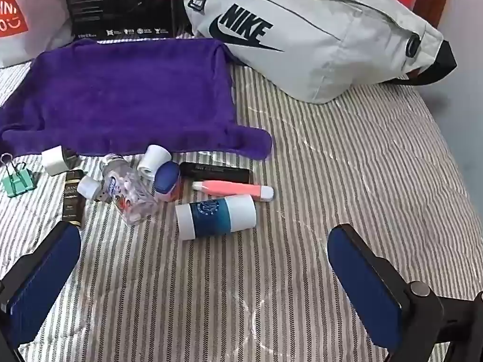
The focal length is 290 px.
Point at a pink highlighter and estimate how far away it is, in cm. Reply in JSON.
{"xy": [212, 187], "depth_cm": 31.1}
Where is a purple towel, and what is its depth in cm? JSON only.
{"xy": [92, 98], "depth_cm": 41.9}
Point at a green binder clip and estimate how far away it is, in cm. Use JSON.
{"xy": [18, 181], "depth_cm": 31.0}
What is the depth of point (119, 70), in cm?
46.2
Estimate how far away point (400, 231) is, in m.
0.274
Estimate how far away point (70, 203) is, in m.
0.297
